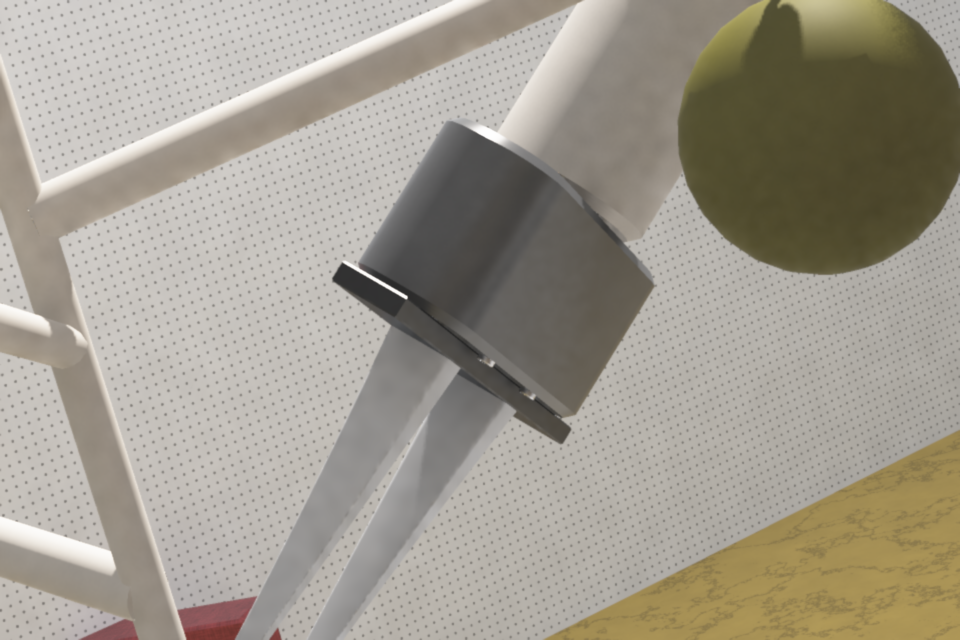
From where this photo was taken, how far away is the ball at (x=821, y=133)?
0.53 meters
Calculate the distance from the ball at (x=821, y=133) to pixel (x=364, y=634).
2.66 meters
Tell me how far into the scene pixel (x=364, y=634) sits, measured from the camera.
3.15 meters
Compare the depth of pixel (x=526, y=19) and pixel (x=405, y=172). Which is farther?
Pixel (x=405, y=172)
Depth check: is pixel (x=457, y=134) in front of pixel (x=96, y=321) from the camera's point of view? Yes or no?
Yes
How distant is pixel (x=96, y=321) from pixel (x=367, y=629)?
0.54 meters
